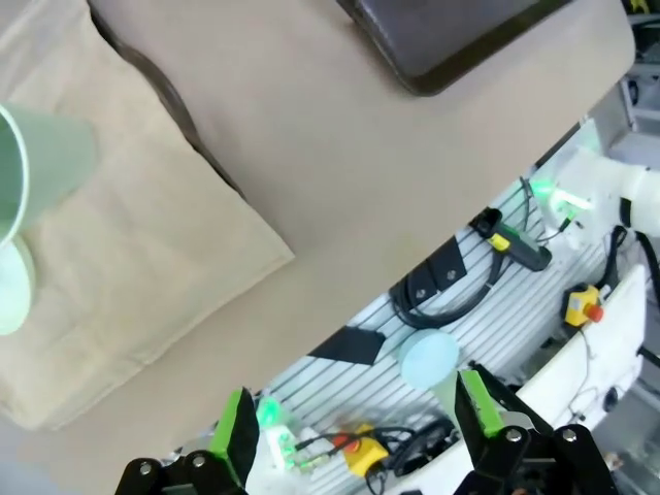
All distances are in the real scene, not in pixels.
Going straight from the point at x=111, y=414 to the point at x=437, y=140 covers 20 inches.
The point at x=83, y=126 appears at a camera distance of 10 inches.
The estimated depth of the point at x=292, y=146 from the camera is 14 inches.
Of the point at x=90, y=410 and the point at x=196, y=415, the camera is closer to the point at x=90, y=410.
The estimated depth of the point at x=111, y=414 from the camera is 15 inches.
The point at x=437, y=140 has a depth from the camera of 16 inches.
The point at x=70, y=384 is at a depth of 13 inches.
